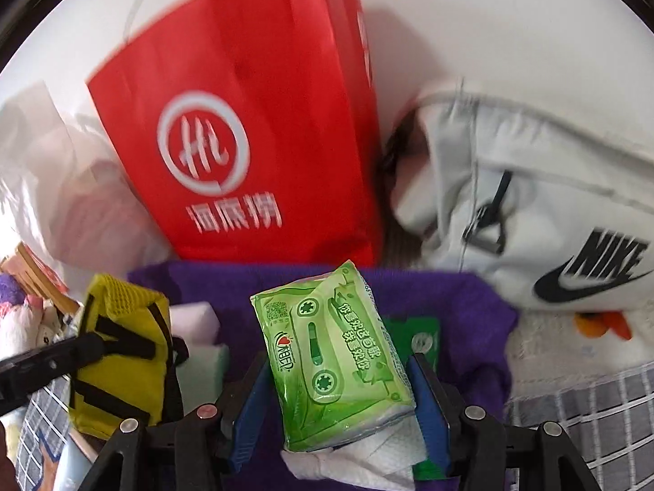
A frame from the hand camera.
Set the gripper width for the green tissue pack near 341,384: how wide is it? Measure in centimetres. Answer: 5 centimetres, roughly.
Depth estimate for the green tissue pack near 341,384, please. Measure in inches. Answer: Its depth is about 4 inches.
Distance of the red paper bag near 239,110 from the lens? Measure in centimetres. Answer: That's 15 centimetres.
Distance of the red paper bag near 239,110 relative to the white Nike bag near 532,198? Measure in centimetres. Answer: I'd say 20 centimetres.
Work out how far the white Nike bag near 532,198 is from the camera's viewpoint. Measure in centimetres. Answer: 15 centimetres.
